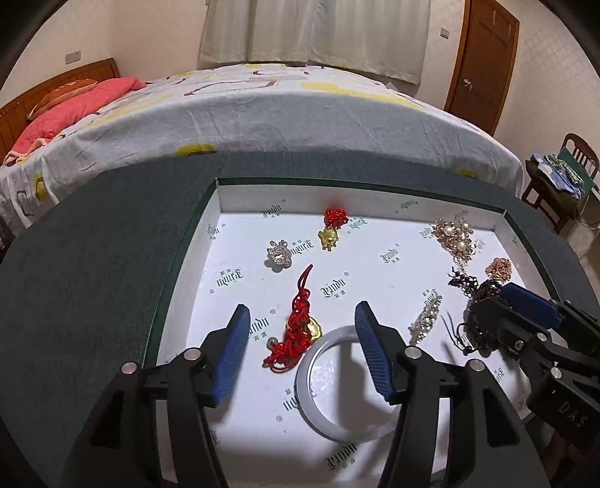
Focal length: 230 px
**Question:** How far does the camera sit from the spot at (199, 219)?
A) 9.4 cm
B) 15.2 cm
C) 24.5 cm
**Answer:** B

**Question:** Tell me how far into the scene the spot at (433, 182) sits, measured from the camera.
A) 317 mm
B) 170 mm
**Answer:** A

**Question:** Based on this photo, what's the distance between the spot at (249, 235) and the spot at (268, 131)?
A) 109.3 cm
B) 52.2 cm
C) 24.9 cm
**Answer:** C

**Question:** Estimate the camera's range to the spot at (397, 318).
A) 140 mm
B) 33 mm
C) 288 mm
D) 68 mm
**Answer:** A

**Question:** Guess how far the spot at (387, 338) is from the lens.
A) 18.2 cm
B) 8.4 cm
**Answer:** B

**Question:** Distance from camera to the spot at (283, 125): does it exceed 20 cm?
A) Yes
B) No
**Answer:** A

